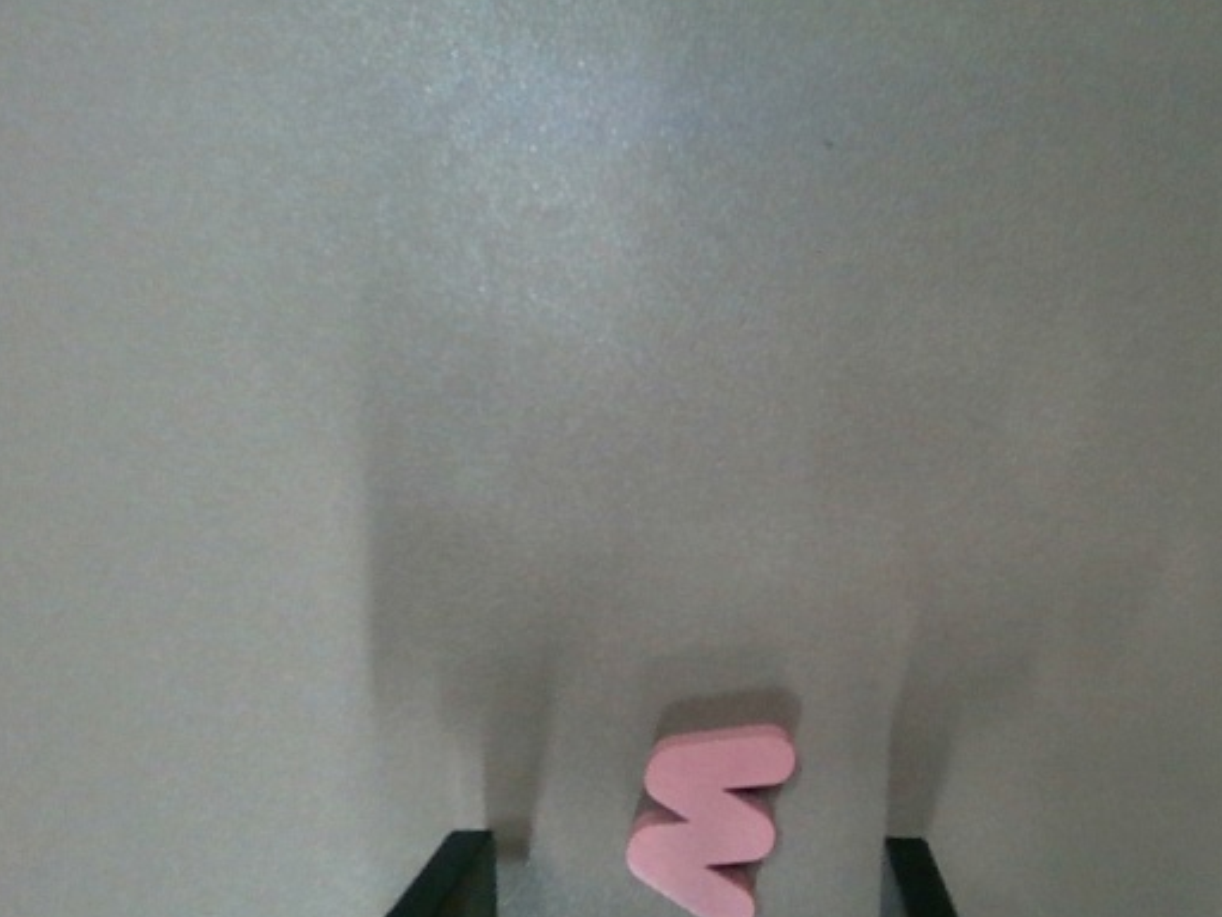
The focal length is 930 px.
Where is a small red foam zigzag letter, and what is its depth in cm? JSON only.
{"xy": [676, 853], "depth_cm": 15.6}
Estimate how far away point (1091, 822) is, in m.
0.165
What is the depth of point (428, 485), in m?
0.155
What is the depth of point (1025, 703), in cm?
16.2
